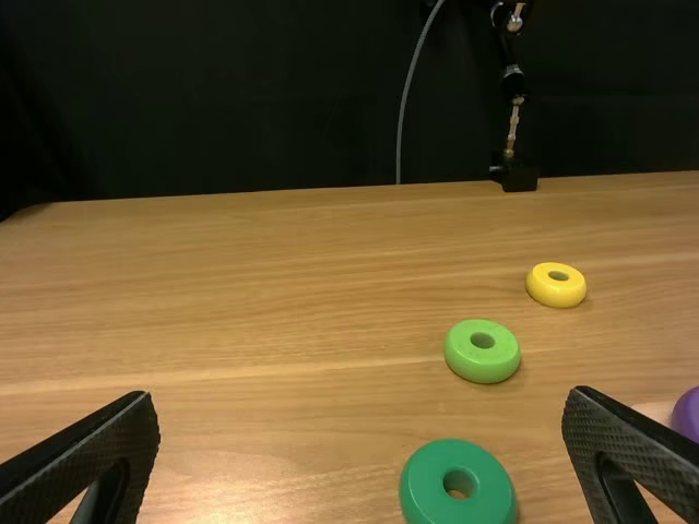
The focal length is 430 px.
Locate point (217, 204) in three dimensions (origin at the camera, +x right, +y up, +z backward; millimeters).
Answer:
(-181, 74, -572)

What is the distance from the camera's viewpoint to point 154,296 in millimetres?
390

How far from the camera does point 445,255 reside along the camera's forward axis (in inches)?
17.29

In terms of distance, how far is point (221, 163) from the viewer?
26.16 inches

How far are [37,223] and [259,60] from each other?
362mm

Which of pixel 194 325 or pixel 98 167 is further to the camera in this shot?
pixel 98 167

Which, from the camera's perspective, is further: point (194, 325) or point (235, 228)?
point (235, 228)

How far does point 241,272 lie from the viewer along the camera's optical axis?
0.423 metres

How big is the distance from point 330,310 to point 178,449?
15.8 cm

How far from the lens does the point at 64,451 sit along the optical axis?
0.207ft

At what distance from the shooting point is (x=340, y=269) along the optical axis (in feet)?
1.387

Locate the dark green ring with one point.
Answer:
[459, 484]

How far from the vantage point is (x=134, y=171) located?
2.168ft

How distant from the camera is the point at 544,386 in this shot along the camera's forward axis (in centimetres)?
28.7

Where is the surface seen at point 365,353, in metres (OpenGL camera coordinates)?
(0.009, -0.070, -0.320)

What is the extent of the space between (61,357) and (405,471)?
272 millimetres

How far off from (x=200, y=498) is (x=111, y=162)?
585 mm

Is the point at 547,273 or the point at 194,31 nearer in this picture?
the point at 547,273
